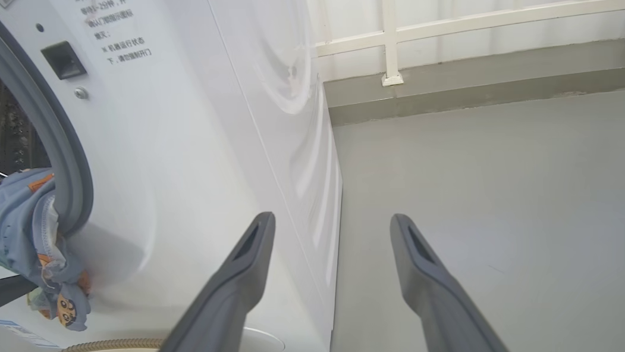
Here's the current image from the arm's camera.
Find the distance between the surface at <283, 79> and the camera. [centimeters]
=> 32.7 centimeters
The surface at <531, 228> closer than the white railed wall at <478, 16>? True or false?
=> true
What depth would a depth sensor at the camera report for the white front-loading washing machine at <192, 156>, in centimeters?
=> 20.5 centimeters
In terms of distance from the camera, does the surface at <138, 119> exceed the surface at <19, 230>? True or false?
=> false
What's the depth to the surface at <268, 91>, in centimeters?
=> 27.7 centimeters
For this image, determine the depth of the surface at <355, 340>. [centimeters]
=> 45.0 centimeters
What is the depth value of the surface at <493, 105>, in centimeters?
=> 89.9 centimeters
